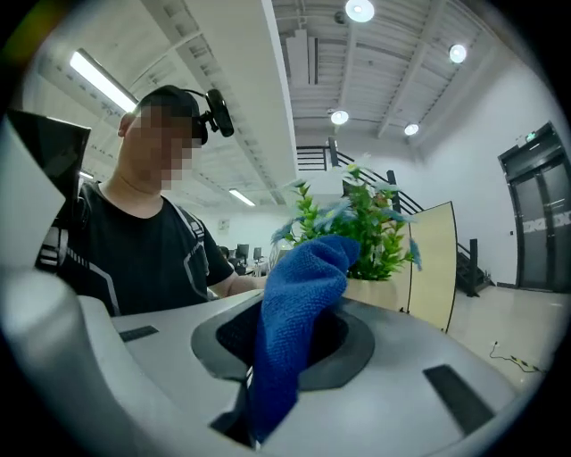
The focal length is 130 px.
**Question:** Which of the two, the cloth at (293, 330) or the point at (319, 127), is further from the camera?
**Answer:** point at (319, 127)

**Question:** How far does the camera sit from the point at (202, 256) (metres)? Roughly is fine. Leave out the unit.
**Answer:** 0.3

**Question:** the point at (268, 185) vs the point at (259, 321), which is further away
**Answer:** point at (268, 185)

